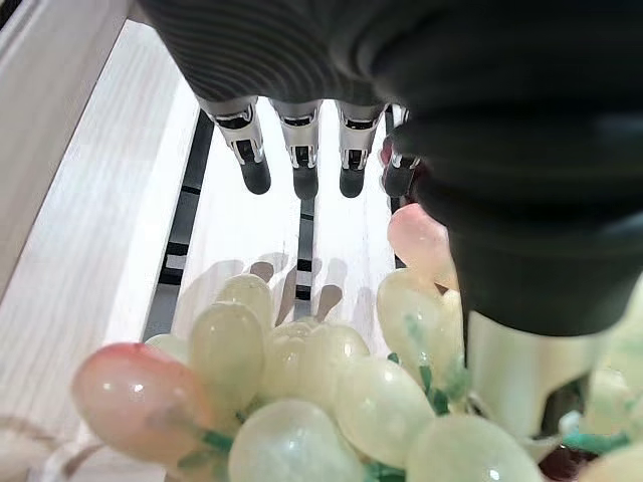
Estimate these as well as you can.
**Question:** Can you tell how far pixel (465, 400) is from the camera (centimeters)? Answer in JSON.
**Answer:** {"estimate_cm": 8.3}

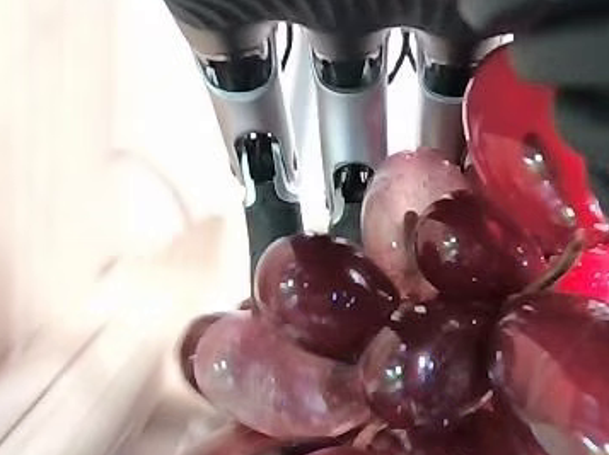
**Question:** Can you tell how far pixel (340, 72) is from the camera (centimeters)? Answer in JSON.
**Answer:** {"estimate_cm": 12.2}

